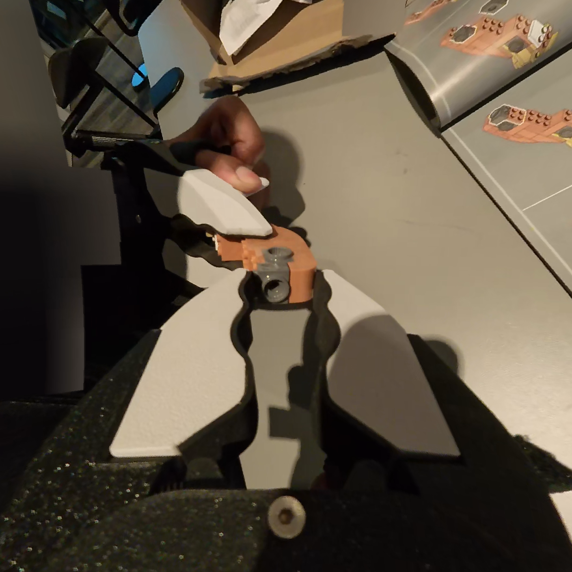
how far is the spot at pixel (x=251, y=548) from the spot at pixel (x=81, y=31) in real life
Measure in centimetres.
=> about 516.6 cm
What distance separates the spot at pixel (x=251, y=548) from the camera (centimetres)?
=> about 4.5 cm
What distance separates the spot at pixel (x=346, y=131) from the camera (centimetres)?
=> about 30.2 cm
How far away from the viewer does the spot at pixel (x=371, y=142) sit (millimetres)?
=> about 284 mm
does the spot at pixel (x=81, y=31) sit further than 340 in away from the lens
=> no
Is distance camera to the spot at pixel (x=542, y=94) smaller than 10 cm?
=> no
